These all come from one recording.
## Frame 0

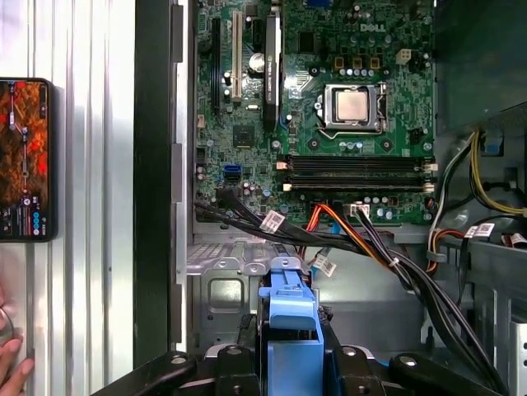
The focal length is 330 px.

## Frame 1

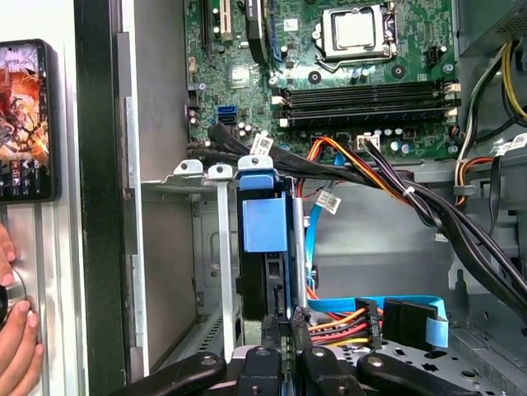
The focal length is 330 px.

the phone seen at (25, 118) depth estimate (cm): 33.3
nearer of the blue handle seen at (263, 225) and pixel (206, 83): blue handle seen at (263, 225)
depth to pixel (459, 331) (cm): 27.6
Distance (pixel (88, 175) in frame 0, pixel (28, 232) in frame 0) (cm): 8.2
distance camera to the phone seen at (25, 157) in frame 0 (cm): 32.5
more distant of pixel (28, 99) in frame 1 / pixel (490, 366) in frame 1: pixel (28, 99) in frame 1
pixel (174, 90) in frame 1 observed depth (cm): 27.7
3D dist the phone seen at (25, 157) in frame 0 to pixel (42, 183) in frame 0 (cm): 3.1
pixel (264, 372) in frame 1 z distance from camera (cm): 9.7
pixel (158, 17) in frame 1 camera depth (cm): 25.2
